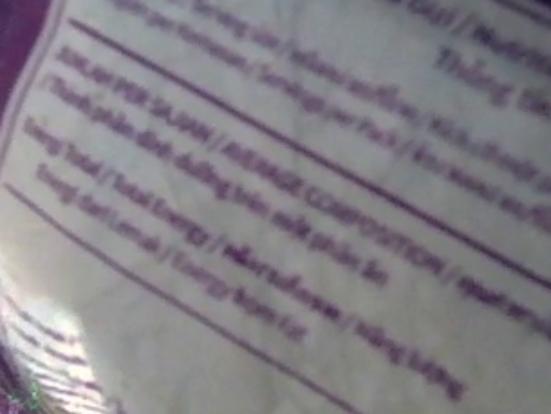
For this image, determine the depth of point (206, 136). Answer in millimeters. 55 millimetres
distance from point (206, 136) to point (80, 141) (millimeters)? 12 millimetres
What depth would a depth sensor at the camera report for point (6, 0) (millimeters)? 63 millimetres
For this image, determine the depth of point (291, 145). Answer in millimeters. 52 millimetres
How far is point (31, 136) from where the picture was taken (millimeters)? 62 millimetres
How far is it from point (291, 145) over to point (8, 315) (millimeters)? 36 millimetres
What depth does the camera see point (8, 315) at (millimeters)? 70 millimetres
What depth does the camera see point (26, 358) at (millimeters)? 70 millimetres
